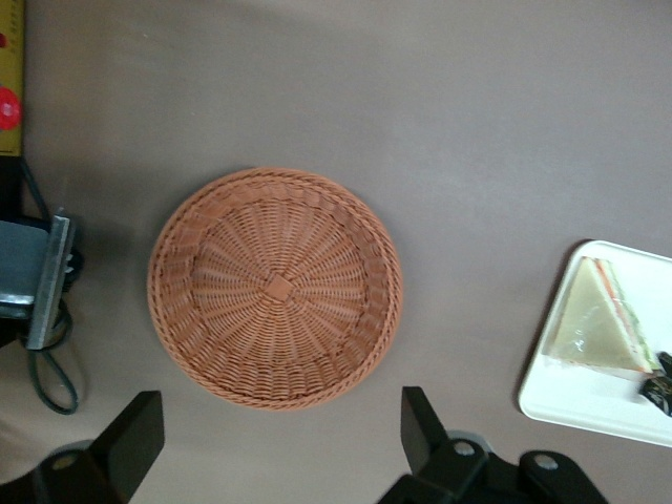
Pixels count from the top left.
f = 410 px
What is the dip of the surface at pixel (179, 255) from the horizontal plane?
About 59°.

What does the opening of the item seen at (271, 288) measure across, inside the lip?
About 27 centimeters.

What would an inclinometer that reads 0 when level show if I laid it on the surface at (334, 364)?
About 55°.

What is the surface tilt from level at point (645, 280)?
About 0°.

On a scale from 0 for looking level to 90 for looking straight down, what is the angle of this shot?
About 78°.

